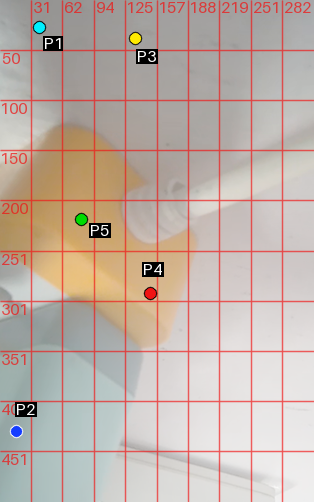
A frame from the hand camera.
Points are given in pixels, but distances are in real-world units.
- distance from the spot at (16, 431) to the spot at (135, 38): 8 cm
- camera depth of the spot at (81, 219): 9 cm
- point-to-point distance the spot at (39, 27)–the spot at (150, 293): 6 cm
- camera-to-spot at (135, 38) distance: 9 cm
